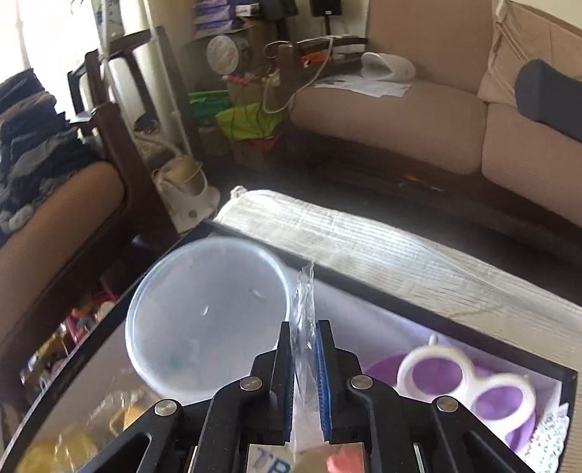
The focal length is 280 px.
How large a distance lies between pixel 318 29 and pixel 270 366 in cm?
162.5

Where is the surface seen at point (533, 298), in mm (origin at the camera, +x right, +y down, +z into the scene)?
(261, 62, 208)

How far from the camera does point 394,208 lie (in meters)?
0.883

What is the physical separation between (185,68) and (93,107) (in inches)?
30.66

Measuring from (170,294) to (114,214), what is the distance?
66.6 centimetres

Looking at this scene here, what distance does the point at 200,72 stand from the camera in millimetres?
1357

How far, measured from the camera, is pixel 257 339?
13.2 centimetres

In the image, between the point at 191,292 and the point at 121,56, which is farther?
the point at 121,56

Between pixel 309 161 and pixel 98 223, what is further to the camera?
pixel 309 161

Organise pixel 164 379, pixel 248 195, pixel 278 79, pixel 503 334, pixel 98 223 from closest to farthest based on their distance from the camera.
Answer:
pixel 164 379, pixel 503 334, pixel 248 195, pixel 98 223, pixel 278 79

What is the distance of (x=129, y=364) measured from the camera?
14.3cm

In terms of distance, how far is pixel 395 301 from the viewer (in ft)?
0.467

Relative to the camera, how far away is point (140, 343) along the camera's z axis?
0.445 feet

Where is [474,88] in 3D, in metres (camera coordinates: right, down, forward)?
(0.711, -0.602, 0.799)

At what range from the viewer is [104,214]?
631 millimetres

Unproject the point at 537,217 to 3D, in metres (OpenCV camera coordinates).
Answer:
(0.677, -0.067, 0.535)

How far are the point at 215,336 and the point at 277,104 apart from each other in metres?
0.974

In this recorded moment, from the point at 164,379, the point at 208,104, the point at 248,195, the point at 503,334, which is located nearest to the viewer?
the point at 164,379

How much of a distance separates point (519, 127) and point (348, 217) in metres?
0.720

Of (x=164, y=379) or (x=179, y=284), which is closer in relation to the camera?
(x=164, y=379)

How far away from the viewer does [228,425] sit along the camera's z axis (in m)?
0.057

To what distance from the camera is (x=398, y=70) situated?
83.0cm

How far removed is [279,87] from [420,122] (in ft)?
1.642
